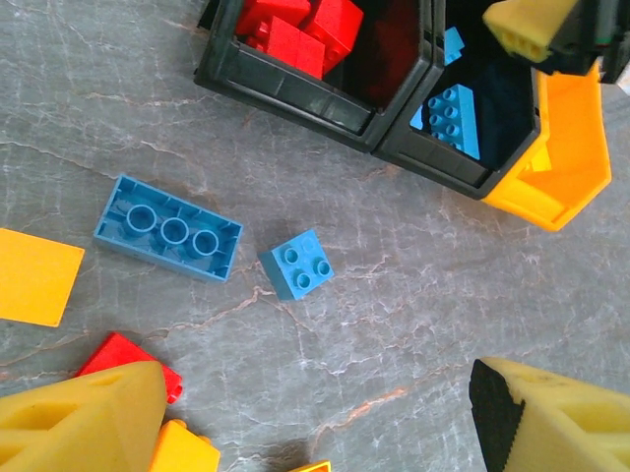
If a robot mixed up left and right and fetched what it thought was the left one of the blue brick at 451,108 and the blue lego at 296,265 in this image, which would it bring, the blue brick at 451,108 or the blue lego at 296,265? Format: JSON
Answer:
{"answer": "the blue brick"}
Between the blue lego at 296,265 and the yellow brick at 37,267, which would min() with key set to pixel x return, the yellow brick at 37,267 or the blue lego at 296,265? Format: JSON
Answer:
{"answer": "the yellow brick"}
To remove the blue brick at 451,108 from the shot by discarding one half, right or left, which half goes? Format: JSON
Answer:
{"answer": "right"}
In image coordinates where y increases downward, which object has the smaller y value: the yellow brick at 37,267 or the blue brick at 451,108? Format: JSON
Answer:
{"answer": "the blue brick"}
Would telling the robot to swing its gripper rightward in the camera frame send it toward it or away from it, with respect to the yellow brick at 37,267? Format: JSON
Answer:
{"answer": "away from it"}
